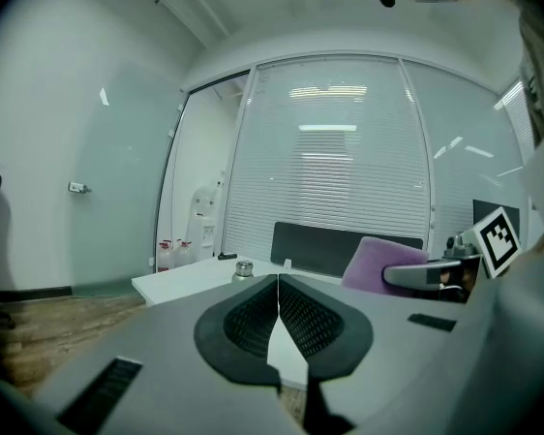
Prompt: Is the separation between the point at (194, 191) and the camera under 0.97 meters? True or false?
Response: False.

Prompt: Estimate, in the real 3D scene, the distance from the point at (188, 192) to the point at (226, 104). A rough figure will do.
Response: About 1.9 meters.

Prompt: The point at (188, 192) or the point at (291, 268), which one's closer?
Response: The point at (291, 268).

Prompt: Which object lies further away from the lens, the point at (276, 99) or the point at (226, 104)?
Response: The point at (226, 104).

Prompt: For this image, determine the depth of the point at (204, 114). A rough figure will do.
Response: About 2.0 meters.

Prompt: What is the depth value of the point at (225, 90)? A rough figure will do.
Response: About 2.2 meters.

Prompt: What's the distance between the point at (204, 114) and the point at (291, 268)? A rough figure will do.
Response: About 2.6 meters.

